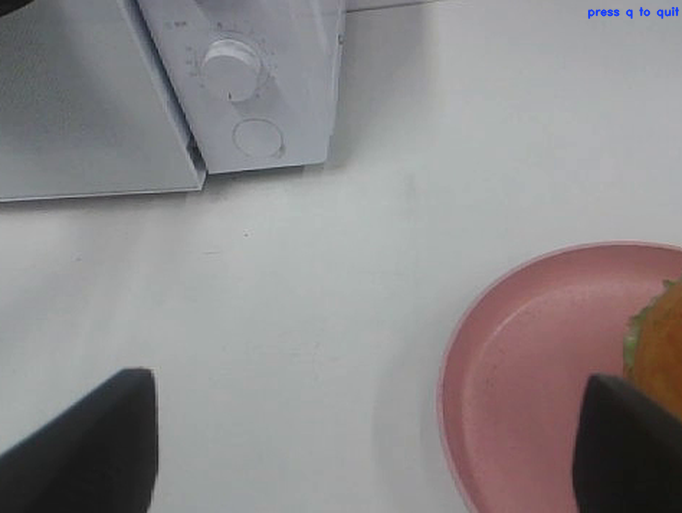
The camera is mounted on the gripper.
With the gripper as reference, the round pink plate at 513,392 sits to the right.
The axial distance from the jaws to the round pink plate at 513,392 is 8.9 inches.
